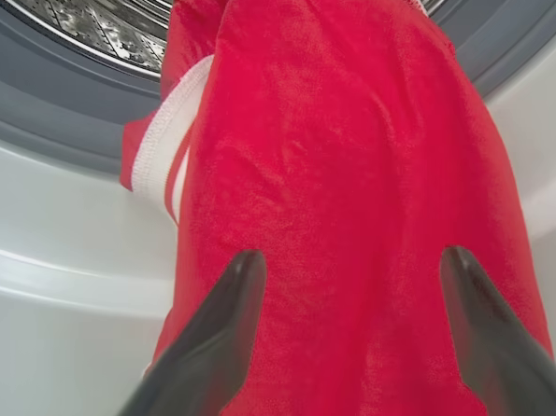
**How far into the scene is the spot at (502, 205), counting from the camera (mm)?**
The spot at (502, 205) sits about 165 mm away.

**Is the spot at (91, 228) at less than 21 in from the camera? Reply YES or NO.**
YES.

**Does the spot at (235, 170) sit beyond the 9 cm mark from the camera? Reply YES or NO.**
YES.

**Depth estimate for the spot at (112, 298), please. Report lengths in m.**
Its depth is about 0.273 m.

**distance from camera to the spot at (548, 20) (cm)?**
The spot at (548, 20) sits about 16.9 cm away.

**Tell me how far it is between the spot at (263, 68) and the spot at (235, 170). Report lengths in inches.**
Approximately 1.8 in.

